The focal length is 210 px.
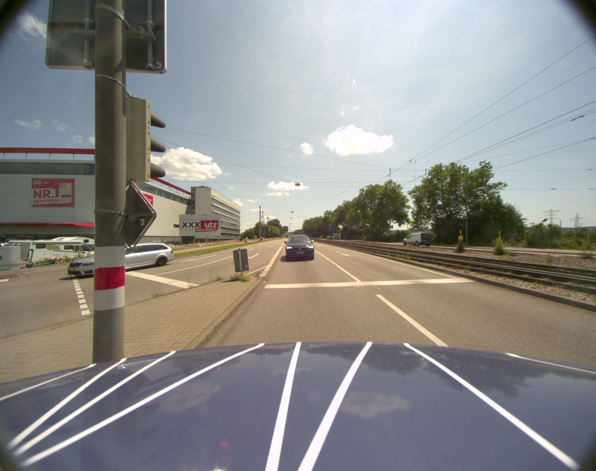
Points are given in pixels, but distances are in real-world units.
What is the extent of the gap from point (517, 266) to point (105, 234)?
87.7m

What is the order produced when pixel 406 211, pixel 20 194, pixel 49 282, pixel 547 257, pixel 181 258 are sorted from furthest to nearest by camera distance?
pixel 20 194 > pixel 406 211 > pixel 181 258 > pixel 547 257 > pixel 49 282

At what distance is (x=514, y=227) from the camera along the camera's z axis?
29.4m

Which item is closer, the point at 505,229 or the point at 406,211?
the point at 505,229

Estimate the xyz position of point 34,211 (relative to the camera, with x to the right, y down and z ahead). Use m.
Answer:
(-75.56, -7.56, 59.73)

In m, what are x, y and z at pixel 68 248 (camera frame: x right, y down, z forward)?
(-27.04, 1.31, 24.55)

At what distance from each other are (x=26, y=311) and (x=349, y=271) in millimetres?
9824

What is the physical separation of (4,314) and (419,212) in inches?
1825

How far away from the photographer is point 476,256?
15.5 m

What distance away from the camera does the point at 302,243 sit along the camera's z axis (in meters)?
14.1

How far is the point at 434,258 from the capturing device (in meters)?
13.6

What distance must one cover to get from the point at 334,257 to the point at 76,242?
31.3 m

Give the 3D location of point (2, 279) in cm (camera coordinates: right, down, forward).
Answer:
(-1414, 199, 997)

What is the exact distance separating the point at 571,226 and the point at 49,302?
131 ft

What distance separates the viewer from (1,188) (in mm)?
59530

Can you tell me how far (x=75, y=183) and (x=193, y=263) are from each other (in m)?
75.1

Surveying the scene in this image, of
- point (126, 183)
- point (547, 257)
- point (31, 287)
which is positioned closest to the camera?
point (126, 183)

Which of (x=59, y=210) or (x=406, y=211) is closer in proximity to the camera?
(x=406, y=211)

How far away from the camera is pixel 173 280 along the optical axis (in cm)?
858

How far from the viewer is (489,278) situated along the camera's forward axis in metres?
7.91

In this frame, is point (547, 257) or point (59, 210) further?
point (59, 210)

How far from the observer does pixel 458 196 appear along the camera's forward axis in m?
33.8

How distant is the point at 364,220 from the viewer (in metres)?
77.5
